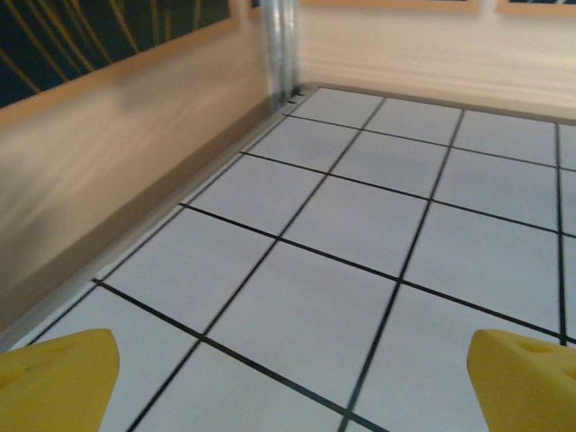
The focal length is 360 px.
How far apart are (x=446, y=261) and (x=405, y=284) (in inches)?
1.61

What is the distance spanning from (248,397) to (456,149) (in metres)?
0.319

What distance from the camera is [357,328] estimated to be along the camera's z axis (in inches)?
8.93

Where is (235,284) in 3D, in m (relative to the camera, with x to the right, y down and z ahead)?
(-0.037, 0.049, 0.259)

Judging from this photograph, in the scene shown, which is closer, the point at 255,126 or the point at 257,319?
the point at 257,319

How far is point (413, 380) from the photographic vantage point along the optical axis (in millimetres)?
200

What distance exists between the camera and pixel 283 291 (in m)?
0.252

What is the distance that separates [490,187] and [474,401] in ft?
0.673

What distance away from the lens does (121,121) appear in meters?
0.341

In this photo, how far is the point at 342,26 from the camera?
48.1 centimetres

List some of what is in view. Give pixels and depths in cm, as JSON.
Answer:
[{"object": "pale wooden side wall", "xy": [108, 162], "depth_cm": 34.0}, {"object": "aluminium post", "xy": [281, 45], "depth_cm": 51.2}]

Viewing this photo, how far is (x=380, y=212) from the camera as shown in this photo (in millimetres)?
309

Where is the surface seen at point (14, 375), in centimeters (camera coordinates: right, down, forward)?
(-5.4, 3.1, 7.0)

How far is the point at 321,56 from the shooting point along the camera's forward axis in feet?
1.701

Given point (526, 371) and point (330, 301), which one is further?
point (330, 301)

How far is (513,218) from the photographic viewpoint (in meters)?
0.293

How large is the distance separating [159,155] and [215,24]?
6.65 inches

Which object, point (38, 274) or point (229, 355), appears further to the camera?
point (38, 274)
